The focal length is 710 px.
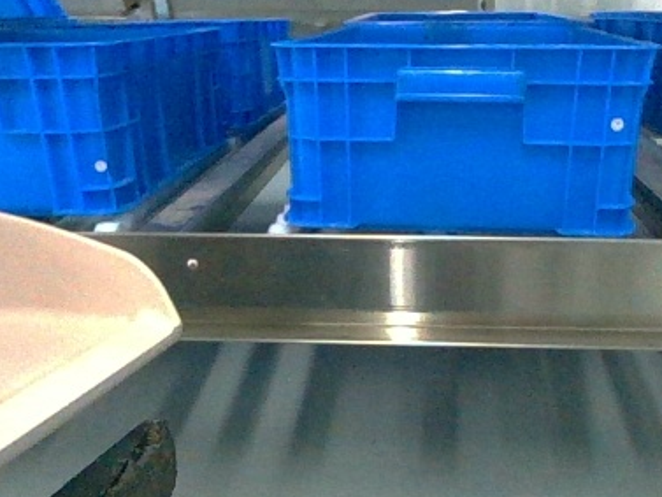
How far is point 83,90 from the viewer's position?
2.204 feet

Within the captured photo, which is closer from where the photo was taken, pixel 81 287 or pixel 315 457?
pixel 81 287

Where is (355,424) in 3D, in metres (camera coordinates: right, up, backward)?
(0.034, -0.238, -0.942)

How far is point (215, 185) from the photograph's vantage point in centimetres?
78.0

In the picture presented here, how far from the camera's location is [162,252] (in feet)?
2.00

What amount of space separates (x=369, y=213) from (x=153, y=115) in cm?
29.2

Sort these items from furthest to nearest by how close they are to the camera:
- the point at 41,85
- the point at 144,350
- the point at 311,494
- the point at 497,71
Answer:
the point at 311,494 → the point at 41,85 → the point at 497,71 → the point at 144,350

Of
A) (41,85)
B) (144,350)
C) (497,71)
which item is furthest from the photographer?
(41,85)

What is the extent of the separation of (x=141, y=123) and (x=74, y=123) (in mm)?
89

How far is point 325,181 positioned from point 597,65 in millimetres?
252

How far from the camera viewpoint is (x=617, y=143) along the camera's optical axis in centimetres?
58.6

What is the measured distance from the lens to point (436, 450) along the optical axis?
0.89 meters

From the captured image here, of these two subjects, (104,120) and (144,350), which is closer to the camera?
(144,350)

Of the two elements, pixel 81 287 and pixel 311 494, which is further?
pixel 311 494

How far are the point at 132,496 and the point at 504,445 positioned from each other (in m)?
0.86

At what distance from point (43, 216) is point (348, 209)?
311 mm

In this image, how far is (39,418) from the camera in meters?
0.26

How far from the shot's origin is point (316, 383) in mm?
1022

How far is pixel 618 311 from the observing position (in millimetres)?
581

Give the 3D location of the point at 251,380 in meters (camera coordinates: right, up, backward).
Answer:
(-0.115, -0.195, -1.044)

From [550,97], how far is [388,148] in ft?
0.47

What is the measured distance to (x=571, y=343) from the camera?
58.0 centimetres

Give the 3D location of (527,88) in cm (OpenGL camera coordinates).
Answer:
(16.3, 13.3, -57.9)
